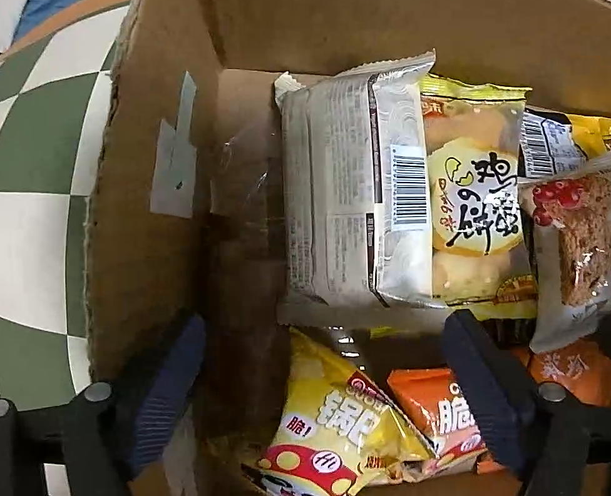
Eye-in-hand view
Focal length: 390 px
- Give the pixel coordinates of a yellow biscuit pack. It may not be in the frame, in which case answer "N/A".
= (477, 192)
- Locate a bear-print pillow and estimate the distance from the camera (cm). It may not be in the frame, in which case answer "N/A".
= N/A
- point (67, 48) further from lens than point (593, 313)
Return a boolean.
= True
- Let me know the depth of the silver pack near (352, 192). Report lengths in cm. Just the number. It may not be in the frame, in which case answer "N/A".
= 13.9
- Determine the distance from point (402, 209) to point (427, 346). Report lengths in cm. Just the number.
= 8.2
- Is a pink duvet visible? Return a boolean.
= False
